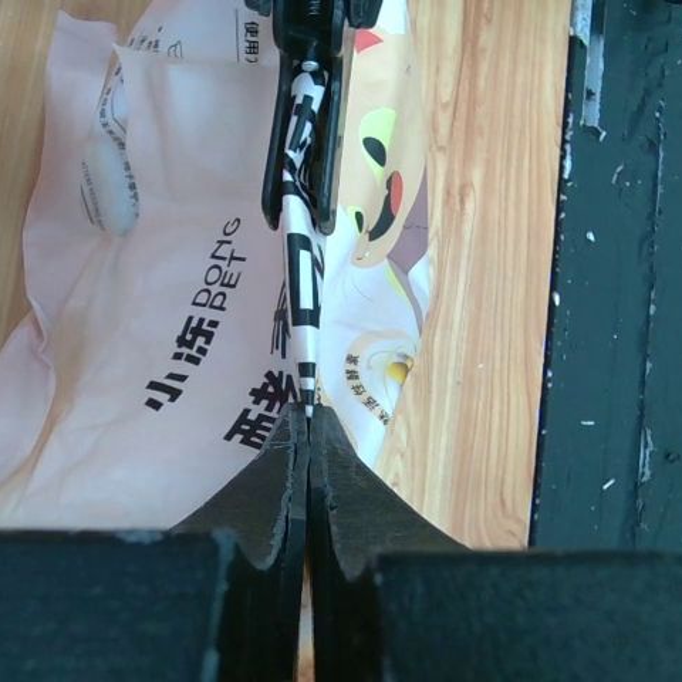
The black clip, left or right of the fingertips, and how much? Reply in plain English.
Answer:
In the left-right direction, the black clip is displaced from the claw by 0.1 cm to the right.
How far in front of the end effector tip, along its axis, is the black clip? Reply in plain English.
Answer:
Looking down the gripper's axis, the fingertips are behind the black clip by 5.8 cm.
